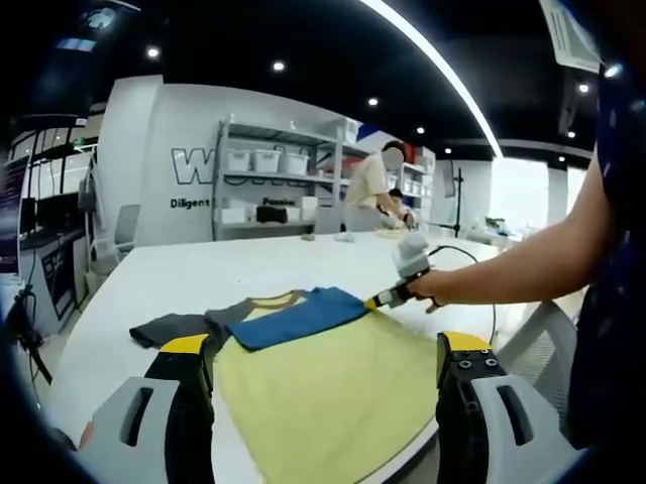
hey which is further back, the point at (304,119) or the point at (475,140) -> The point at (475,140).
Is the point at (352,370) or is the point at (308,123) the farther one from the camera? -> The point at (308,123).
Distance of the point at (151,207) from the lens? Roughly is fine. -> Roughly 6 feet.
closer one? the point at (335,237) / the point at (173,90) -> The point at (335,237).
